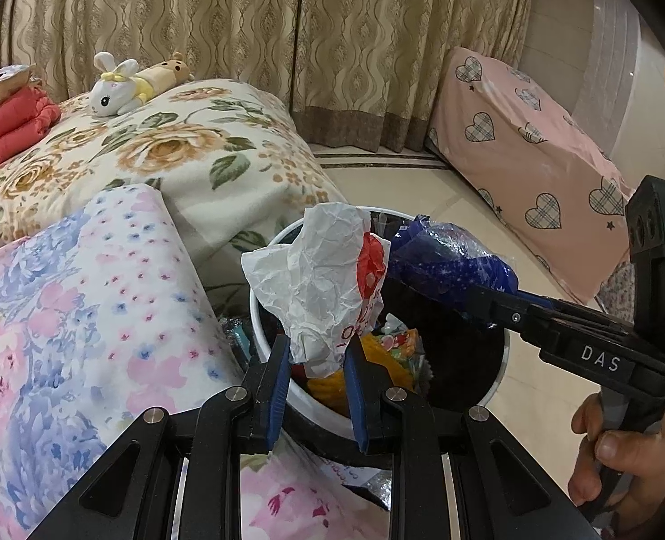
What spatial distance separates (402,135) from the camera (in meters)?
1.581

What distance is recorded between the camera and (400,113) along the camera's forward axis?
1.508 m

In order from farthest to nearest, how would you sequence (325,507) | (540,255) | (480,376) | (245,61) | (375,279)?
1. (540,255)
2. (245,61)
3. (480,376)
4. (325,507)
5. (375,279)

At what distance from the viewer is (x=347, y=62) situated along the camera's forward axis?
1.195m

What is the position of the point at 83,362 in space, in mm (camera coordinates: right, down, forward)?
(-192, 73, 141)

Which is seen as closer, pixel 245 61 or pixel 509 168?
pixel 245 61

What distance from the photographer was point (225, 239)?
37.8 centimetres

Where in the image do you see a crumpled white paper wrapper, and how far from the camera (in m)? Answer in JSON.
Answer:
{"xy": [322, 286], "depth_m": 0.096}

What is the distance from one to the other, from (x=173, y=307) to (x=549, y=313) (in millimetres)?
248

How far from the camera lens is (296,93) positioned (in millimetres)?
1238

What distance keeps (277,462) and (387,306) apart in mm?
207

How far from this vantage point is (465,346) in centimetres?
23.2

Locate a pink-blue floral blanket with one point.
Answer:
[72,328]

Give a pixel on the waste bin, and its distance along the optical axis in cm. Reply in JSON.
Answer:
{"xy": [260, 331], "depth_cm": 15.3}

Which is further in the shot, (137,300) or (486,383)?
(137,300)

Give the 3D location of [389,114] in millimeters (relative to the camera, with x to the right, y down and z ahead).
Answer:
(372, -975, 1521)

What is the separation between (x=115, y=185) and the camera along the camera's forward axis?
0.991 ft

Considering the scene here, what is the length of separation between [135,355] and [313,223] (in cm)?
17.0

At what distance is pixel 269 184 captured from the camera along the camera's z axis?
378 mm

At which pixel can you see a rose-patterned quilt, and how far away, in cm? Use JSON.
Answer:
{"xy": [170, 153], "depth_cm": 33.6}

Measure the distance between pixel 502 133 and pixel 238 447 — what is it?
160.1 centimetres
